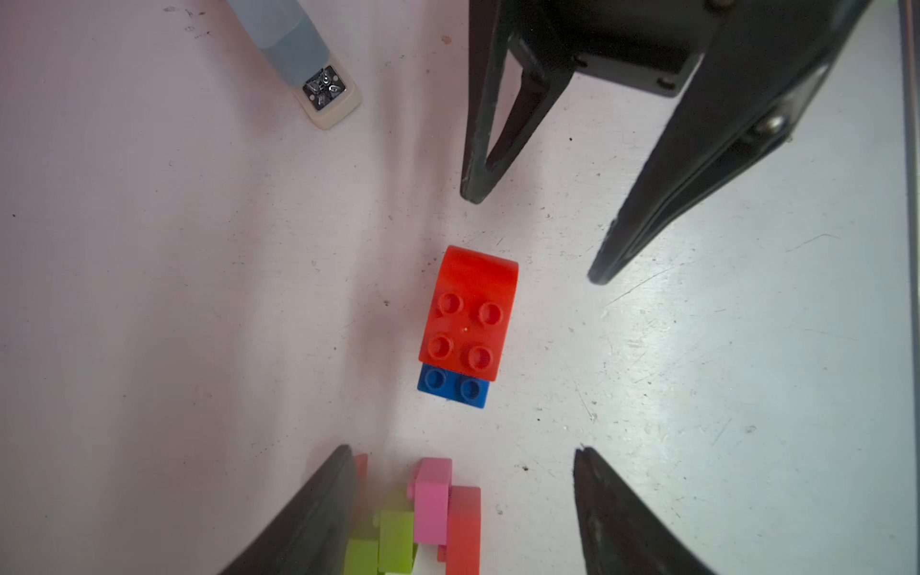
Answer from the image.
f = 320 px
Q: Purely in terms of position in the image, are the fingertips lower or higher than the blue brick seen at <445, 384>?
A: Lower.
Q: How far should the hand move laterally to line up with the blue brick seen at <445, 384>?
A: 0.6 cm left.
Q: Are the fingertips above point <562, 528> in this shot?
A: Yes.
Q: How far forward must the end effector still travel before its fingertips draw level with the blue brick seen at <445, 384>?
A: 4.0 cm.
